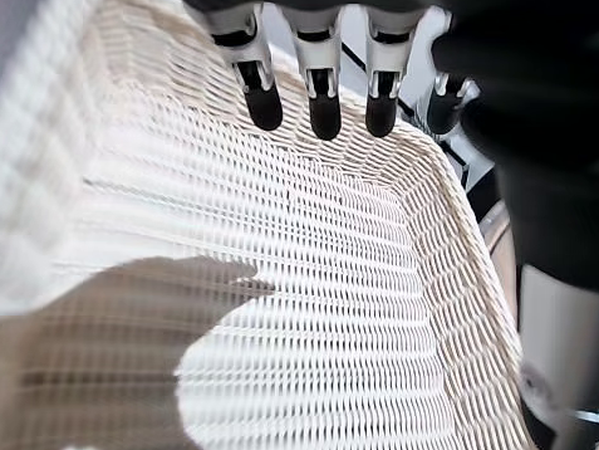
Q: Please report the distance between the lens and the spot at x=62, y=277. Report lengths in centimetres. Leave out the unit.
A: 22.8
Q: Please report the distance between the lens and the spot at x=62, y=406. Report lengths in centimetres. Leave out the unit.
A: 20.0
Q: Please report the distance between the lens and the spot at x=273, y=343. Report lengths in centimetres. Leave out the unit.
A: 26.3
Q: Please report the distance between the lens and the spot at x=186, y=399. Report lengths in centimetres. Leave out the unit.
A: 22.6
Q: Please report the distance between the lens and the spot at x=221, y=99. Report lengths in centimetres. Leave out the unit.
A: 32.6
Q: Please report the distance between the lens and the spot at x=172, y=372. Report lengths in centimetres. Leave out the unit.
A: 22.9
